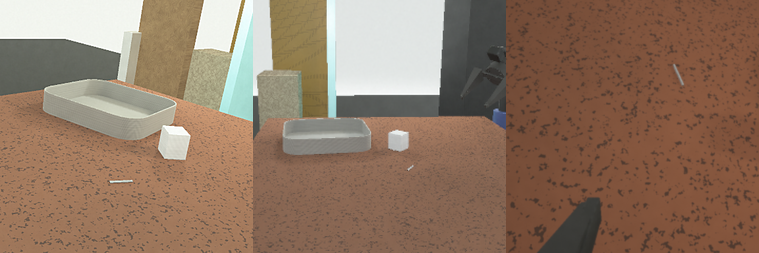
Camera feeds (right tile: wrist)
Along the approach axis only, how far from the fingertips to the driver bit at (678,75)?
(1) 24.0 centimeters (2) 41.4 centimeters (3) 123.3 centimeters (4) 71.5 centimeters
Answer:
(1)
